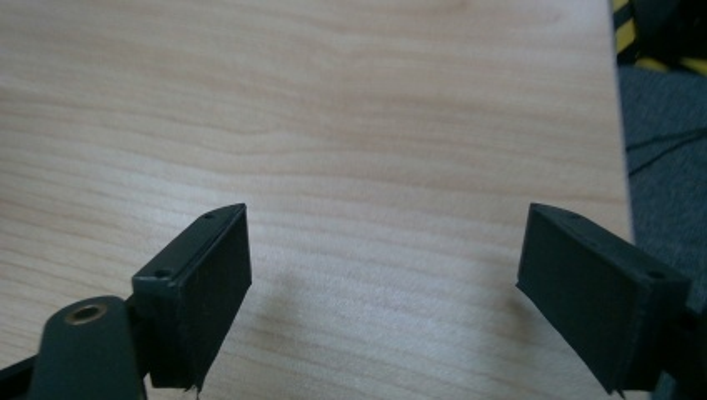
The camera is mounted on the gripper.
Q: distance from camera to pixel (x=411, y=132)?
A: 13.5 cm
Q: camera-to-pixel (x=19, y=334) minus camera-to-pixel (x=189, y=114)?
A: -3.6 cm
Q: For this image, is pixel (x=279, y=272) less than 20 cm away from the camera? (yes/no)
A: yes
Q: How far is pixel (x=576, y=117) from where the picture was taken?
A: 13.5 cm
